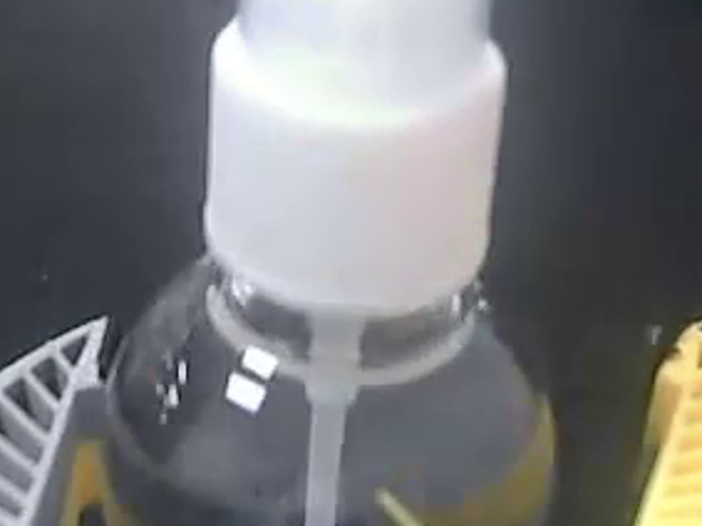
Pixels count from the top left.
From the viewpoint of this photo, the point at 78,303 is 27 centimetres away.
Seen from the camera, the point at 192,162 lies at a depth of 33 centimetres.
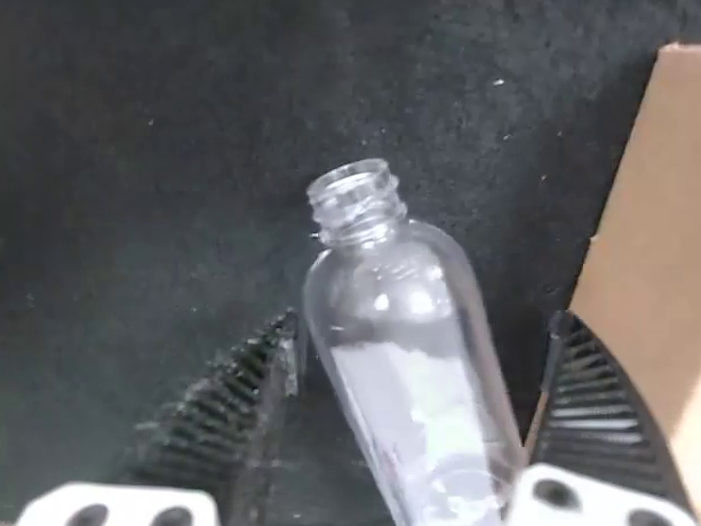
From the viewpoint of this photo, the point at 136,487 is 8 centimetres away.
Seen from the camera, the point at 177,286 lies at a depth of 14 centimetres.
